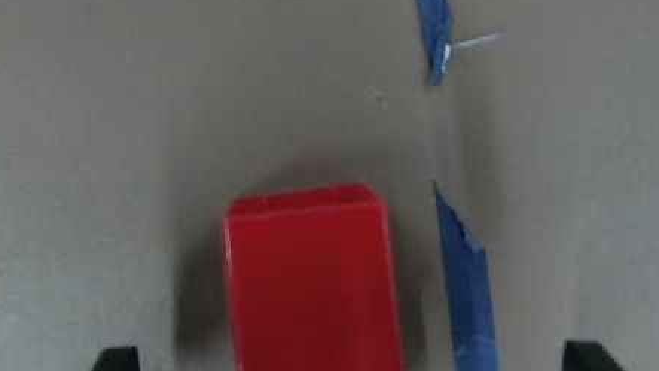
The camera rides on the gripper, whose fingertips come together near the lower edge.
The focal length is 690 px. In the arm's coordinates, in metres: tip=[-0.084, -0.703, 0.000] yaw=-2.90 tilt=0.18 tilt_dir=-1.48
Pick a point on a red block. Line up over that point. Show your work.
Red block: pixel (310, 304)
Where the gripper would land: (347, 359)
Gap right in the picture: about -0.010 m
Gap up in the picture: about 0.020 m
Picture right, in the arm's axes = (cos(yaw), sin(yaw)) = (cos(-2.90), sin(-2.90)) = (-0.971, -0.239)
Picture up, in the arm's axes = (-sin(yaw), cos(yaw)) = (0.239, -0.971)
Move = gap right * picture right + gap up * picture up = -0.010 * (-0.971, -0.239) + 0.020 * (0.239, -0.971) = (0.014, -0.017) m
Target = tip + move = (-0.084, -0.703) + (0.014, -0.017) = (-0.070, -0.720) m
Length of the move = sqrt(0.014^2 + (-0.017)^2) = 0.022 m
Lined up before the move (within 0.02 m)? 0.022 >= 0.02, so no
